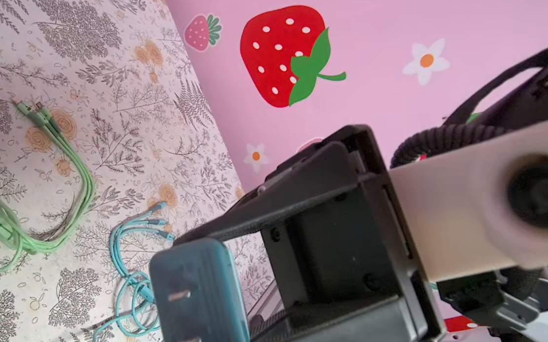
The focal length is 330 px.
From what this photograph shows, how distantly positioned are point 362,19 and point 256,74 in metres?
0.208

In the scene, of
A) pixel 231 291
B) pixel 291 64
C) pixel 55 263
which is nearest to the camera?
pixel 231 291

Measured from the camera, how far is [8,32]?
36.1 cm

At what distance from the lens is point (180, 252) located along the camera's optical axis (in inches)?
4.02

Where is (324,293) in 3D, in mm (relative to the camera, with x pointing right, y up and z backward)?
(25, -61, -176)

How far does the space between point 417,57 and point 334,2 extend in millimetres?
171

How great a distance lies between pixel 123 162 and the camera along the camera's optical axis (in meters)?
0.444

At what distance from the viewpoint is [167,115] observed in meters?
0.583

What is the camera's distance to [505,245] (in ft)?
0.397

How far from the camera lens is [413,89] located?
2.200 feet

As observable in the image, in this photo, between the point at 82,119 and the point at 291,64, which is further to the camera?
the point at 291,64

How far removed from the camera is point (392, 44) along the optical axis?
67.1 cm

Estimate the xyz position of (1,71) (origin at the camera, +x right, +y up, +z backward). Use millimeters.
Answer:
(-303, 107, -334)

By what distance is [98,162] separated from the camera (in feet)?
1.331

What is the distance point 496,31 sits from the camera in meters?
0.626

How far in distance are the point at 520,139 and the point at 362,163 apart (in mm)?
65

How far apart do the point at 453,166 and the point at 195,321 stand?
0.359 ft

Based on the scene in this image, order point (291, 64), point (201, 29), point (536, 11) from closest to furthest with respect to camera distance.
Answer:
1. point (536, 11)
2. point (291, 64)
3. point (201, 29)

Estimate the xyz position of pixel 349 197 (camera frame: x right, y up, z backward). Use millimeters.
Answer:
(32, -13, -161)

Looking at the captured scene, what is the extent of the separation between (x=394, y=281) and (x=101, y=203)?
0.358m

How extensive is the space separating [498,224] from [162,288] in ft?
0.353

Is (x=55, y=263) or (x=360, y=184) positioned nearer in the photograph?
(x=360, y=184)

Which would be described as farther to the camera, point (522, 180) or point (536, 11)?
point (536, 11)
